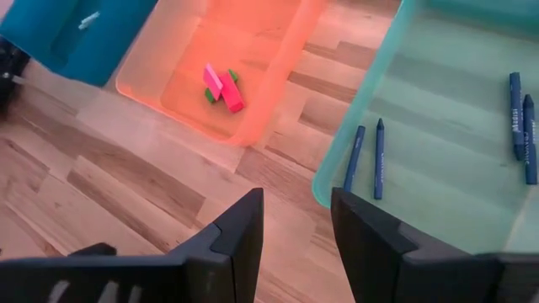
How would you describe where the orange bin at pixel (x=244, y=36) is, relative to the fingers, on all three gripper axes? Left: 0.053m, up: 0.073m, forward: 0.312m.
What's the approach-axis offset to the blue crayon at pixel (x=360, y=134) from the fingertips? 0.195m.
Would the tool's pointing direction hit within 0.05m of the blue crayon at pixel (x=360, y=134)? Reply YES or NO. NO.
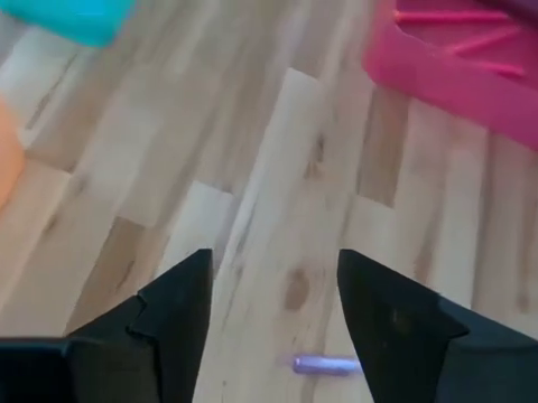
How would you describe where the purple pen is, relative to the fingers, on all three gripper axes? Right: 0.035m, down: 0.152m, forward: 0.120m.
